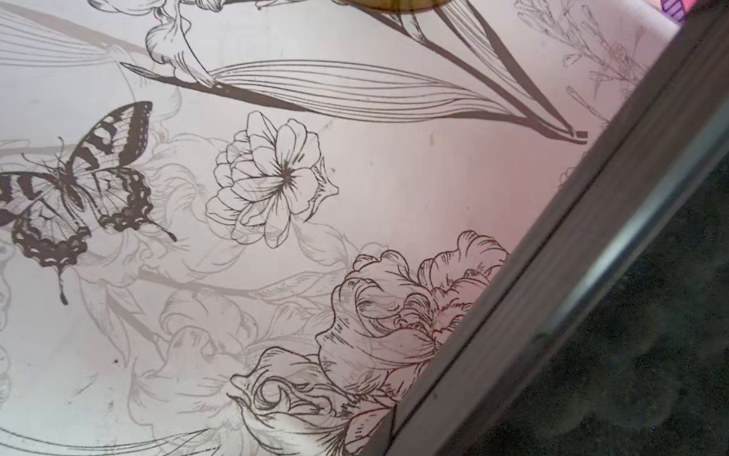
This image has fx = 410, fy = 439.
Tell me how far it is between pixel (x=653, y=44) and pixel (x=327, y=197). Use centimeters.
I get 25.2 cm.
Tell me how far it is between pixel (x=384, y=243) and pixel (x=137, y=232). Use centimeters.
I get 10.6 cm.
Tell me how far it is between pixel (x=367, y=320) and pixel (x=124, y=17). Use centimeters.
I get 18.0 cm.
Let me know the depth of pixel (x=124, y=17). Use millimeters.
Depth: 214 mm.
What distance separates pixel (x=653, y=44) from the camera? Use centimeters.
Approximately 27.5 cm.
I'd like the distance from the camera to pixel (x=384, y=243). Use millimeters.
That's 196 mm.
